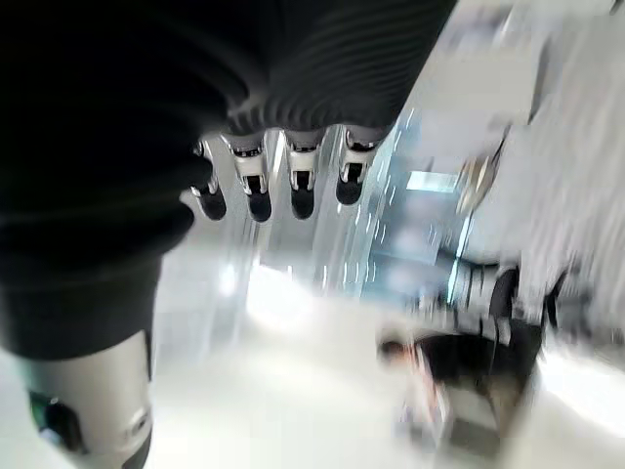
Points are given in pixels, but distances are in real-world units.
Could you work out the distance between point (96, 436) and point (20, 283)? 35 millimetres
dist point (387, 90) to point (310, 115)? 19 millimetres
Please compute the straight-line distance between point (307, 103) and point (319, 42). 17 millimetres
Can you tell if point (310, 115) is more than 100 millimetres away from the camera? no
